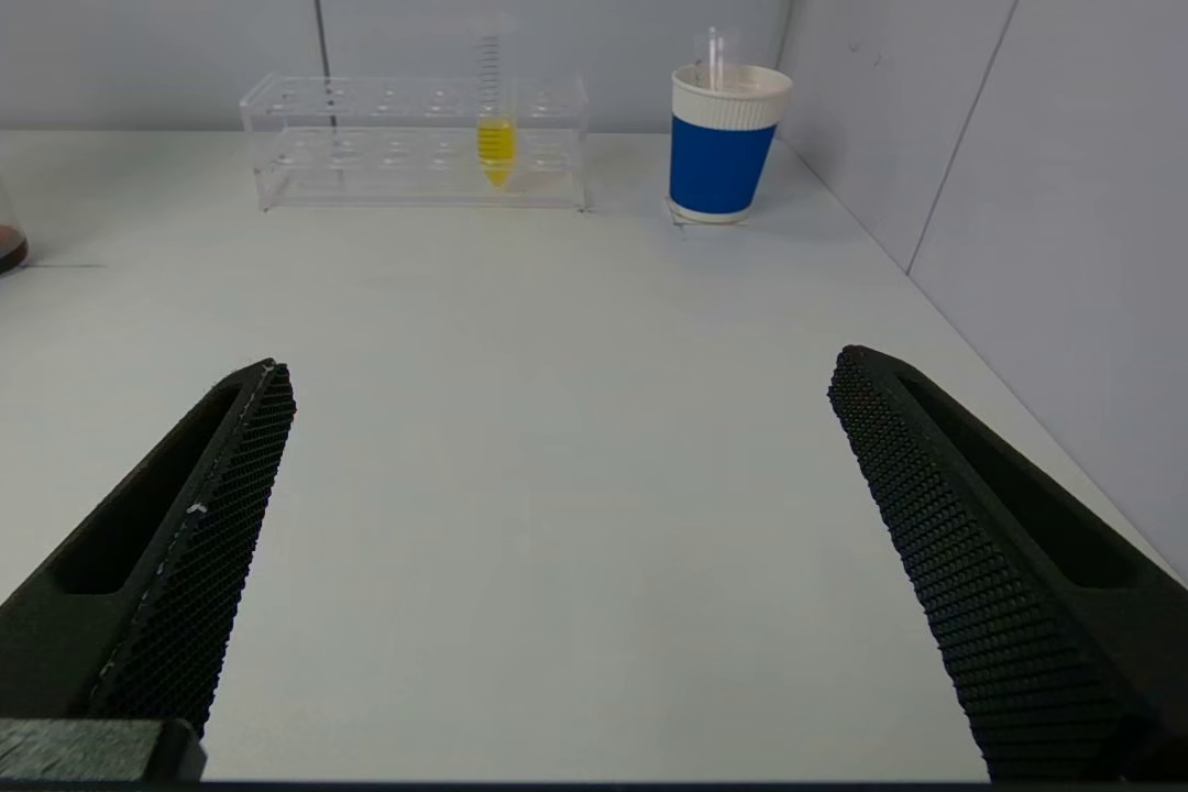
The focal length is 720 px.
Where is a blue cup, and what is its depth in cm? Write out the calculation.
Pixel: (724, 119)
Opposite edges: (727, 222), (732, 66)
Span in the image = √((732 - 727)² + (222 - 66)²) = 156 px
True span ≈ 10.6 cm
Depth = focal length × true span / span in the image = 720 × 10.6 / 156 = 48.9 cm
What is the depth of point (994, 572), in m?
0.081
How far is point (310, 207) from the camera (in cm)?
51.9
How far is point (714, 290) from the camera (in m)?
0.430
